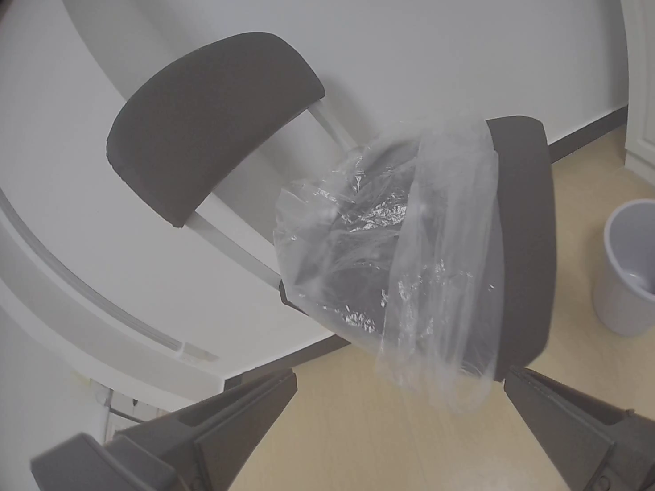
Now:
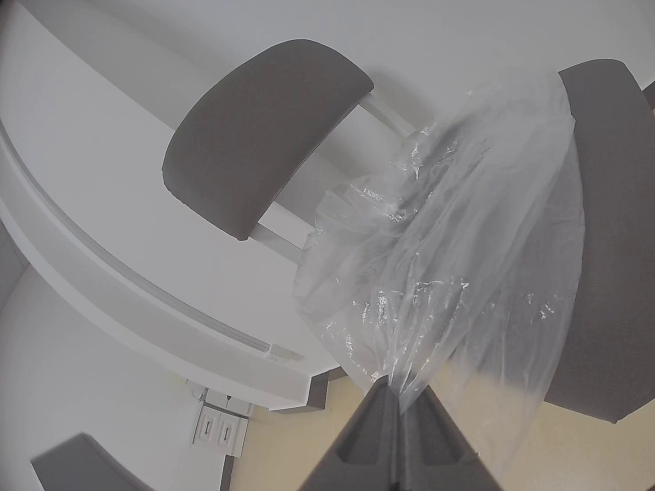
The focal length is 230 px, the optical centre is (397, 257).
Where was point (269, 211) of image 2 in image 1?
[206, 201]
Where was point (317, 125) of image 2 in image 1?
[267, 123]
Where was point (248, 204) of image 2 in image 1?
[189, 191]
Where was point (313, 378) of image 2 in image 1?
[227, 381]
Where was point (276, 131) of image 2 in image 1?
[227, 122]
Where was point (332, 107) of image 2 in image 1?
[284, 108]
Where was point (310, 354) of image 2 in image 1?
[225, 355]
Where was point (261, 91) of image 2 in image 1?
[221, 78]
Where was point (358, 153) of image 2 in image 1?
[295, 153]
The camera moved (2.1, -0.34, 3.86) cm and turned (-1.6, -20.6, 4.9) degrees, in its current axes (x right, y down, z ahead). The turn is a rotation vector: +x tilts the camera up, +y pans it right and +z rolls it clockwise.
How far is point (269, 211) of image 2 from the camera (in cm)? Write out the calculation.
In image 1: (206, 201)
Lens distortion: too large to triangulate
Estimated depth ≈ 38.0 cm
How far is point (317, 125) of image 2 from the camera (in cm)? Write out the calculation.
In image 1: (267, 123)
Lens distortion: too large to triangulate
Estimated depth ≈ 33.7 cm
